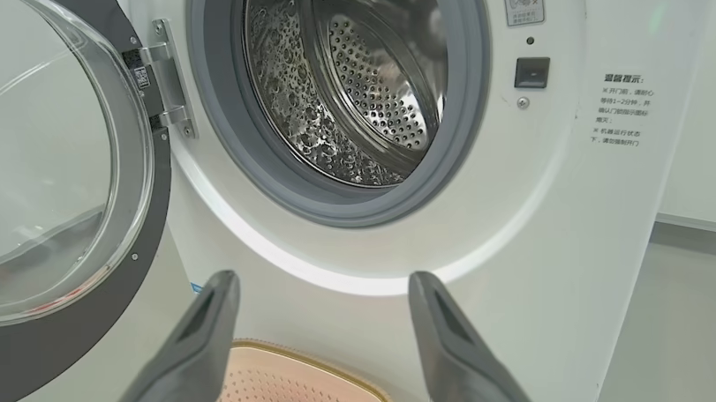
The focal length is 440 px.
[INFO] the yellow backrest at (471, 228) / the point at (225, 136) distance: Not in this picture
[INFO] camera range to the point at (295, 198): 20.3 inches
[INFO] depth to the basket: 21.8 inches
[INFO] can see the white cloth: Nope
